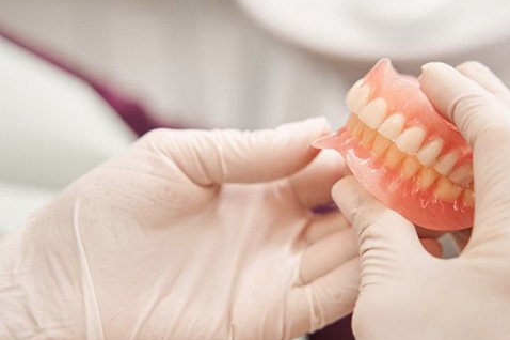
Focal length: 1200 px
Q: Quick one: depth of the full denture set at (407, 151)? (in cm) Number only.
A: 37.0
